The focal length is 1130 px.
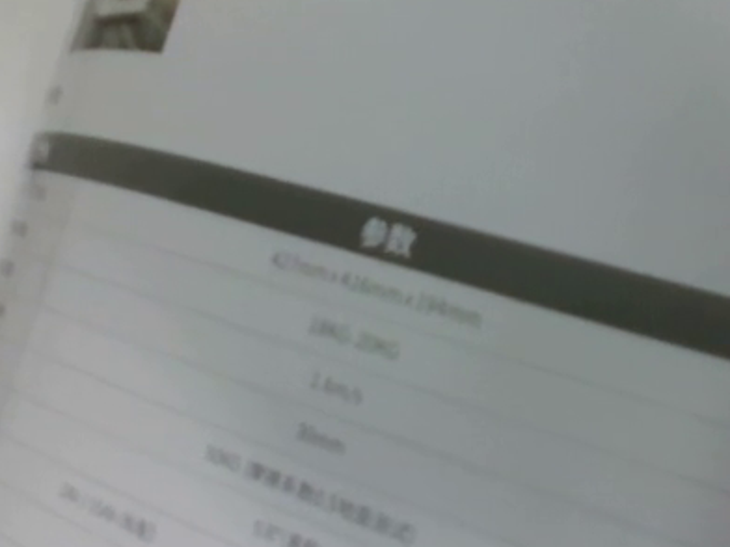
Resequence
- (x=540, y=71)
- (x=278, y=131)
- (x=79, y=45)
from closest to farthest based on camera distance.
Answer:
1. (x=540, y=71)
2. (x=278, y=131)
3. (x=79, y=45)

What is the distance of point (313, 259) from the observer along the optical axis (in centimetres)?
17.8

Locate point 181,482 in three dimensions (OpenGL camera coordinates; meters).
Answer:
(-0.030, -0.034, -0.182)

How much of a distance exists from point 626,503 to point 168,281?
8.9 centimetres

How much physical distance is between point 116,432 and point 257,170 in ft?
0.17

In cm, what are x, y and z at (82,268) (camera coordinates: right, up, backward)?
(-5.1, 0.1, -20.7)

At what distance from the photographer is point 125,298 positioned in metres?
0.20

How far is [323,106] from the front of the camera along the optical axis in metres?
0.18

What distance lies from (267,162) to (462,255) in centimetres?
4.2

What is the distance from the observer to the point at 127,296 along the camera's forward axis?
19.9cm

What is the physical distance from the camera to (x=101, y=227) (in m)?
0.21

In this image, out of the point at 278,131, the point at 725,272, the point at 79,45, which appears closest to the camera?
the point at 725,272

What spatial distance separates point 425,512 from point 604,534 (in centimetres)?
2.6

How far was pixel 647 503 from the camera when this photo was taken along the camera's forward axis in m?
0.14

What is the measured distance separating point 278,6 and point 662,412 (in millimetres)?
98

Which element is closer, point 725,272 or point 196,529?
point 725,272

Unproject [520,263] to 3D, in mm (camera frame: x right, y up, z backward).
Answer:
(22, 1, -159)

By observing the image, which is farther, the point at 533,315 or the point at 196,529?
the point at 196,529

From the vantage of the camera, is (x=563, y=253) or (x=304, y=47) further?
(x=304, y=47)

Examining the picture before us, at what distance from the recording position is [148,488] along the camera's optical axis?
18.5 cm

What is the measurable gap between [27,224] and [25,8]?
6.0cm

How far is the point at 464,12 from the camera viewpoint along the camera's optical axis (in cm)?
17.5

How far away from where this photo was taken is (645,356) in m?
0.15
